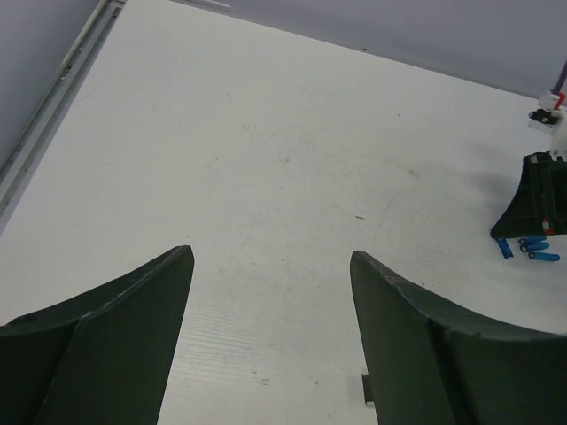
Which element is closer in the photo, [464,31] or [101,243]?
[101,243]

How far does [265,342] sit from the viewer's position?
356 millimetres

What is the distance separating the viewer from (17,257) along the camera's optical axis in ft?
1.121

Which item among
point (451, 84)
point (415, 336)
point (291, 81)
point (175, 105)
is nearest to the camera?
point (415, 336)

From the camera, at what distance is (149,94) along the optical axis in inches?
18.75

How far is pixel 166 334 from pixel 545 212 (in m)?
0.454

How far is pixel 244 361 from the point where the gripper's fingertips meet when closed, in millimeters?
234

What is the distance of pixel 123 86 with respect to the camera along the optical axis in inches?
18.63

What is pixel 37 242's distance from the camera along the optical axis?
0.353 meters

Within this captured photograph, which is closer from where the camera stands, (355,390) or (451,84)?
(355,390)

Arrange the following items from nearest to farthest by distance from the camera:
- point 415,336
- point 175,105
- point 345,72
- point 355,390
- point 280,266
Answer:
point 415,336 < point 355,390 < point 280,266 < point 175,105 < point 345,72

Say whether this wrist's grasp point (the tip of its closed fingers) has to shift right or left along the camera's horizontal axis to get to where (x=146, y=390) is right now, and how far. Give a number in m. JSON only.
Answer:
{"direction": "left", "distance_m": 0.035}

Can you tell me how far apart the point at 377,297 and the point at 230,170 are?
14.31 inches

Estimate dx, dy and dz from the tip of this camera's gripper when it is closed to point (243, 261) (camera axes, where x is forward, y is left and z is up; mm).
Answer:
(243, 38, -34)

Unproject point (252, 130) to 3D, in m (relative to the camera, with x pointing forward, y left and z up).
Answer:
(0.485, 0.041, 0.119)

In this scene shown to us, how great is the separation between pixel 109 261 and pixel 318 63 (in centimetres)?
45.0

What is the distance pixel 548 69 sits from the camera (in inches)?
26.12

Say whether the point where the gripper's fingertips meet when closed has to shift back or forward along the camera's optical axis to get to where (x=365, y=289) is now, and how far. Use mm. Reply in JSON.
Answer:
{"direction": "back", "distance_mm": 29}

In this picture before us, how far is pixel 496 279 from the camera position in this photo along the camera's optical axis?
0.456 m

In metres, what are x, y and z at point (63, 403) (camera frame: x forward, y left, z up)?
(0.067, 0.043, -0.037)

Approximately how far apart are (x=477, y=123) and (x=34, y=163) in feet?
2.195

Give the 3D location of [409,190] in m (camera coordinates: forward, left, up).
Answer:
(0.495, -0.182, 0.037)

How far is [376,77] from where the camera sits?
0.602 m

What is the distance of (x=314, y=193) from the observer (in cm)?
45.8

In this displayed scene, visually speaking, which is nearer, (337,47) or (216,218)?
(216,218)

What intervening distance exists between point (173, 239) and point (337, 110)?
32.1cm

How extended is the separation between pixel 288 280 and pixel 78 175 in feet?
0.881
